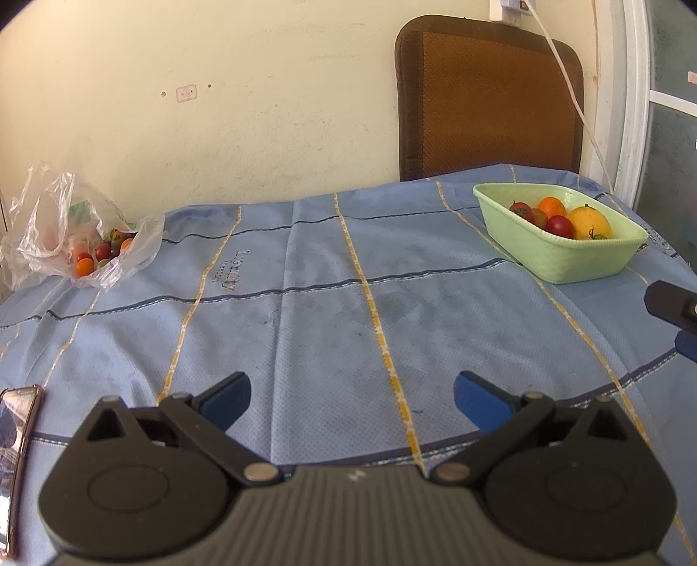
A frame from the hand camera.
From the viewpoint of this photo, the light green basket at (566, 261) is 9 inches away.
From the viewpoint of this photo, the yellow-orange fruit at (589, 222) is 10 inches away.
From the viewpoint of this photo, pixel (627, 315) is 9 inches away.
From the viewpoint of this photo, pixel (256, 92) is 15 inches away.
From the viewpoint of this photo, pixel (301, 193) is 20 inches away.
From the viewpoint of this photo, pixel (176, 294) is 11 inches away.
